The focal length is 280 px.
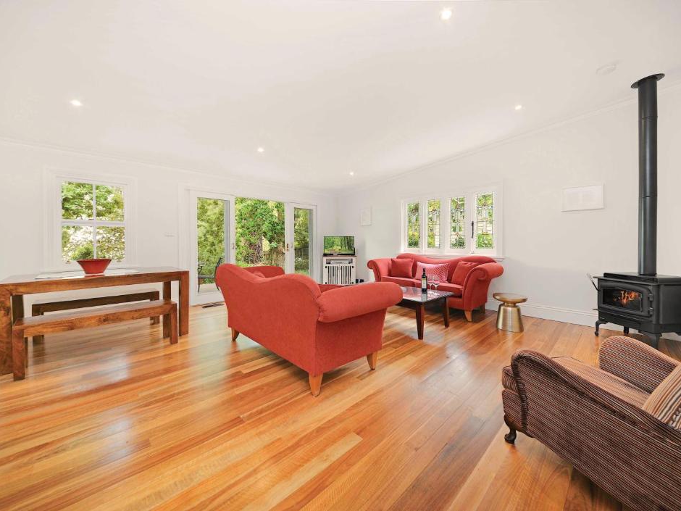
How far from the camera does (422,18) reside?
185 cm

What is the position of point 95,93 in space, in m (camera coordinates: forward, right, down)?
(2.42, -2.15, -1.42)

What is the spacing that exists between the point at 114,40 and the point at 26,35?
0.52m

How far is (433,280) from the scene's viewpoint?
442 cm

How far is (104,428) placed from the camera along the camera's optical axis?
5.13 ft

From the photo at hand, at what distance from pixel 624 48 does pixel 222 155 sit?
4.40 meters

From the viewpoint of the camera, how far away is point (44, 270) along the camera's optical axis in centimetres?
346

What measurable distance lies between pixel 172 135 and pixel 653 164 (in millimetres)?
5151

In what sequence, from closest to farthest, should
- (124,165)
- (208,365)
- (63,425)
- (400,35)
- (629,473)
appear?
(629,473)
(63,425)
(400,35)
(208,365)
(124,165)

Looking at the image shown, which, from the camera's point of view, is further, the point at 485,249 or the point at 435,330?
the point at 485,249

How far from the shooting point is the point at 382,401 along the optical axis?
6.12 feet

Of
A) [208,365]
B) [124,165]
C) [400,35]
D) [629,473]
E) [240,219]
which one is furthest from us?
[240,219]

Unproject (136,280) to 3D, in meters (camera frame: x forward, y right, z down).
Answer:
(2.66, -1.97, 0.24)

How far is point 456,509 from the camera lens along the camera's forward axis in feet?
3.62

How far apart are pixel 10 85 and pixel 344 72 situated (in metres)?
2.75

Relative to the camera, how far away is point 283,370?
2.30 m

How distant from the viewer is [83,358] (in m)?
2.47

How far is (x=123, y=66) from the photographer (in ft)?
6.88

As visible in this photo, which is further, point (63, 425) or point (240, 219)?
point (240, 219)

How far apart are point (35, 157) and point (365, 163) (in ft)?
14.6

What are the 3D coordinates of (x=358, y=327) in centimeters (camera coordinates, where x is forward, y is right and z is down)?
(208, 13, 53)

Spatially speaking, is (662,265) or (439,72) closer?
(439,72)

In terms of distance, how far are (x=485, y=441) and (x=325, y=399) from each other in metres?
0.95
